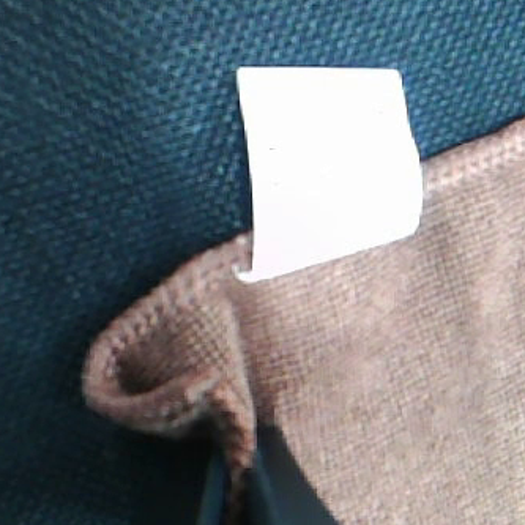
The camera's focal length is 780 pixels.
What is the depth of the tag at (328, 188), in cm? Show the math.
Physical size ≈ 2.8 cm
Edges: (328, 67), (329, 258)
Size in pixels = √((329 − 328)² + (258 − 67)²) = 191 px
Distance = focal length × physical size ÷ size in pixels = 780 × 2.8 ÷ 191 = 11.4 cm
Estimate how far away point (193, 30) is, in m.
0.108
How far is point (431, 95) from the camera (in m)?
0.122
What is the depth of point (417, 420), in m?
0.129
